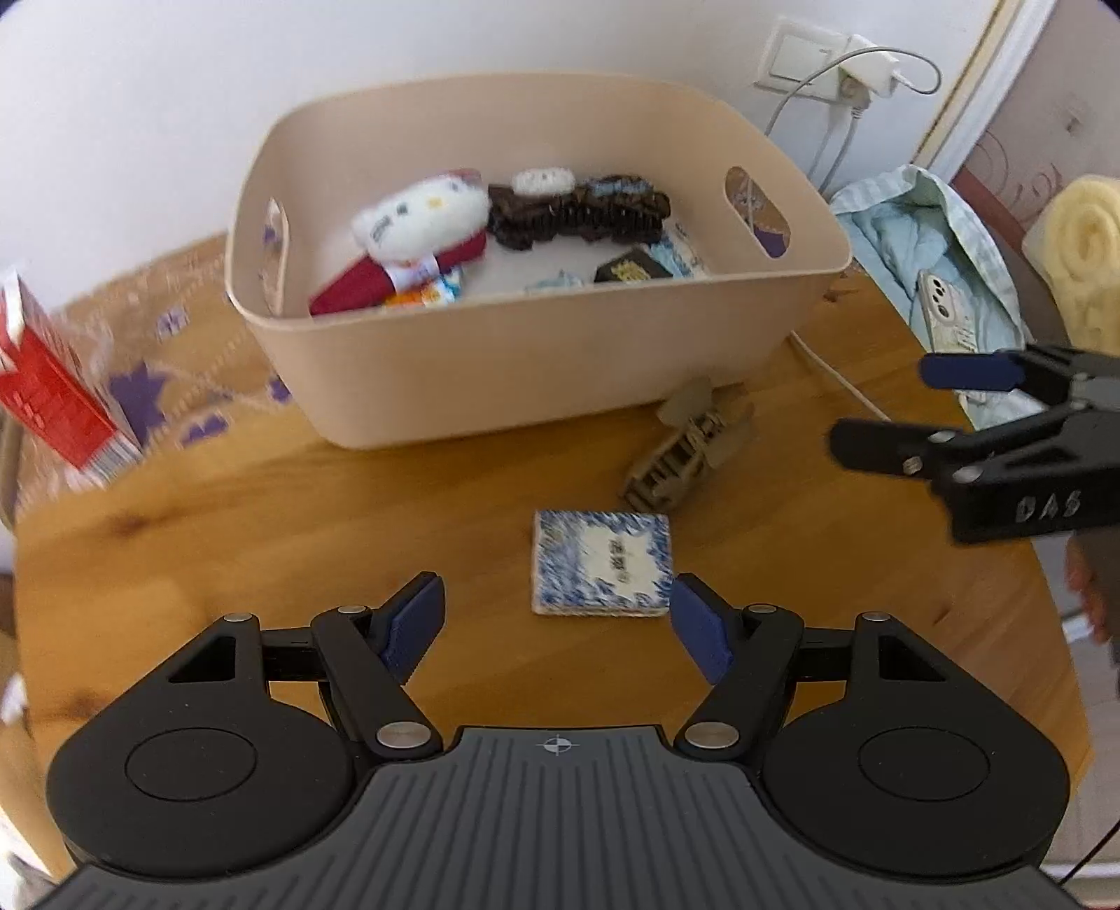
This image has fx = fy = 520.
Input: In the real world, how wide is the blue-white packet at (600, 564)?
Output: Close to 7.1 centimeters.
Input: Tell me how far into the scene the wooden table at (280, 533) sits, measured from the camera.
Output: Roughly 25.3 centimeters from the viewpoint.
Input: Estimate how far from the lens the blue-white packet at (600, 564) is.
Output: The blue-white packet at (600, 564) sits about 25.5 centimeters away.
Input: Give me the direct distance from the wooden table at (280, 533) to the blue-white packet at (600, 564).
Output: Somewhere around 17.5 centimeters.
